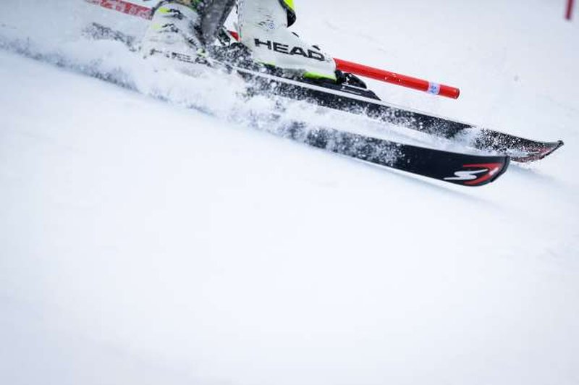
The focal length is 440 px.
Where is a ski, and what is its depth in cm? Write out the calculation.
Location: (363, 143)
Edge pixels: (85, 30), (491, 181)
Apparent span = √((491 - 85)² + (181 - 30)²) = 433 px
True span ≈ 115.5 cm
Depth = focal length × true span / apparent span = 440 × 115.5 / 433 = 117.4 cm
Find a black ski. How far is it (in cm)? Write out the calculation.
Location: (369, 106)
Edge pixels: (90, 30), (550, 153)
Apparent span = √((550 - 90)² + (153 - 30)²) = 476 px
True span ≈ 151.6 cm
Depth = focal length × true span / apparent span = 440 × 151.6 / 476 = 140.1 cm
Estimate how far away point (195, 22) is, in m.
1.289
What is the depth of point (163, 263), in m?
0.664
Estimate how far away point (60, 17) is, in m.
1.331
